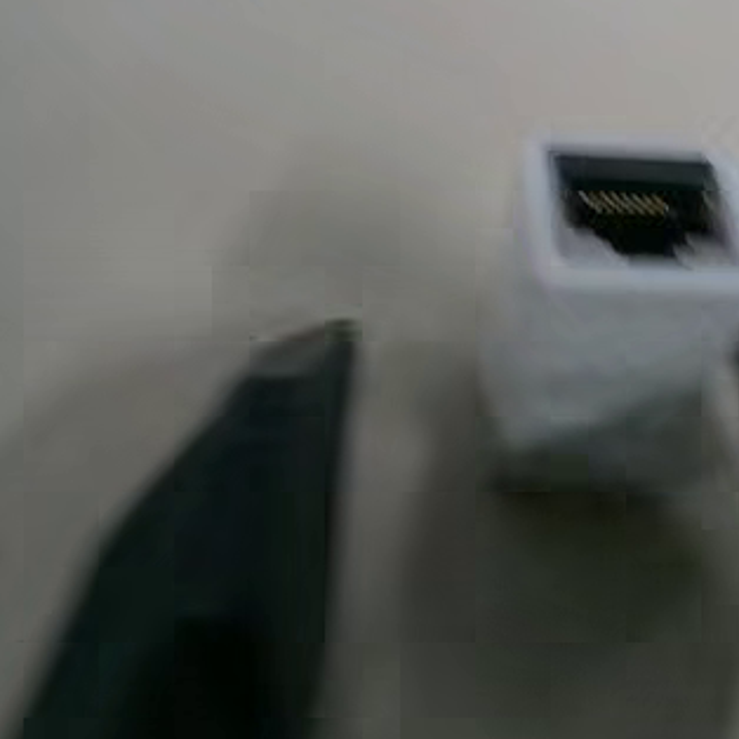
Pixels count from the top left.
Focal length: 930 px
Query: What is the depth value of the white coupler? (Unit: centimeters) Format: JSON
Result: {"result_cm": 8.6}
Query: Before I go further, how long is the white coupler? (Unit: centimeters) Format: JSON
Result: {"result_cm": 3.5}
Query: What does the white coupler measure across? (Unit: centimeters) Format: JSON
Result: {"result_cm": 2.4}
